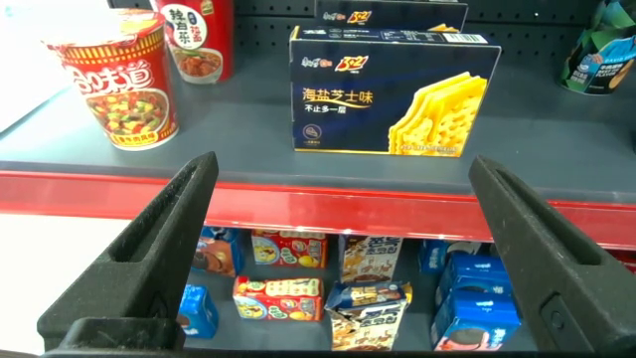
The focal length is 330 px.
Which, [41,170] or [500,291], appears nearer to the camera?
[41,170]

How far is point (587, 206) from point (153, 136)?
0.375 metres

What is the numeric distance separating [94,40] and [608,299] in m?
0.306

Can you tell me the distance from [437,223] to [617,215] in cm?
13.7

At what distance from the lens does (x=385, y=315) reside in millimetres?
474

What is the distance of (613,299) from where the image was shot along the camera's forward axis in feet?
0.226

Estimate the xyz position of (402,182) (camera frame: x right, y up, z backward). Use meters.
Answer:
(0.070, 0.001, -0.266)

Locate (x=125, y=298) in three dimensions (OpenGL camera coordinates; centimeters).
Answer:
(-4.1, -2.4, -6.8)

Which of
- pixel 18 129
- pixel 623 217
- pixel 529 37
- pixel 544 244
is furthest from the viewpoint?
pixel 529 37

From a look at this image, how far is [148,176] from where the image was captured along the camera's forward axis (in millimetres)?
286

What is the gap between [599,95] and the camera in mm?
399

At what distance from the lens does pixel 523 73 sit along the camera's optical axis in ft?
1.430

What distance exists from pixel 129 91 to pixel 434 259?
581mm

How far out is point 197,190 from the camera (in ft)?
0.354

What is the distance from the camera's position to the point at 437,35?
0.247 meters

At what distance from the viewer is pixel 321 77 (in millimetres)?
258

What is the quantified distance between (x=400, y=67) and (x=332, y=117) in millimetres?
69

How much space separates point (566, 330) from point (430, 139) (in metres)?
0.225

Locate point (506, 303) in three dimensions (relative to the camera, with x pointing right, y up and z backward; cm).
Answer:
(28.6, -18.1, -48.6)

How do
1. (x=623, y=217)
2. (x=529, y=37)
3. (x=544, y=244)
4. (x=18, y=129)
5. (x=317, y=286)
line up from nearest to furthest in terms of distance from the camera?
(x=544, y=244) → (x=623, y=217) → (x=18, y=129) → (x=529, y=37) → (x=317, y=286)

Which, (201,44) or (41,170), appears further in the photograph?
(201,44)

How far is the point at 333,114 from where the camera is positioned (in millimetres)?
278

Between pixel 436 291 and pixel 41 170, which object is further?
pixel 436 291
